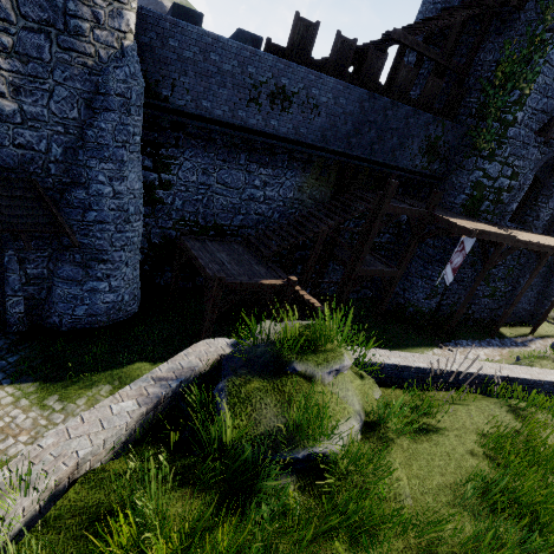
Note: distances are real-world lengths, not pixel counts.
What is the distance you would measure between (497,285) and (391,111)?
13.1 m

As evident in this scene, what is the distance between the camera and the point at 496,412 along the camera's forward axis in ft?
24.5

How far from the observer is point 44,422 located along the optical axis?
9.36 meters

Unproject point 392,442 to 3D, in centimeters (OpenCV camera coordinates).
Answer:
(168, 246, 556)

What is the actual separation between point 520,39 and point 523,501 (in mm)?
22198

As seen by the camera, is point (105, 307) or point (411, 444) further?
point (105, 307)

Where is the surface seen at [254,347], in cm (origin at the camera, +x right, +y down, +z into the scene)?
(-37, 111, 573)

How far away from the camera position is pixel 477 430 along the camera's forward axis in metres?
6.76

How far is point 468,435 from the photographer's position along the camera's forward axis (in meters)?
6.52

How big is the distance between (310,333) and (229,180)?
1200 cm

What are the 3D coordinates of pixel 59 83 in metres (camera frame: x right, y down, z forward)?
(-6.03, -5.29, 10.39)

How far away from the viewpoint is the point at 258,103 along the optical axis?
15495 millimetres

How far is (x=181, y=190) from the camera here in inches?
629

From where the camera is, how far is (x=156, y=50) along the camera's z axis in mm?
12928

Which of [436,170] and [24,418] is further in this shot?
[436,170]

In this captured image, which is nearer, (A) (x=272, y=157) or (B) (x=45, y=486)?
(B) (x=45, y=486)

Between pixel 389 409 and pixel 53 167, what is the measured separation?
37.1 feet

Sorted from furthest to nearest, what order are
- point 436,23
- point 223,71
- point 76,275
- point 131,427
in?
point 436,23
point 223,71
point 76,275
point 131,427

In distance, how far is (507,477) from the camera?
201 inches

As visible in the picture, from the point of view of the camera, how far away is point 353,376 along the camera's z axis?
6.29 metres

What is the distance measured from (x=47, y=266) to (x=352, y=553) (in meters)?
12.5

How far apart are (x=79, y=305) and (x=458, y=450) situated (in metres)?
11.9

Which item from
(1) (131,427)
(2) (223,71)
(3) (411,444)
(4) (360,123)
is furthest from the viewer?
(4) (360,123)
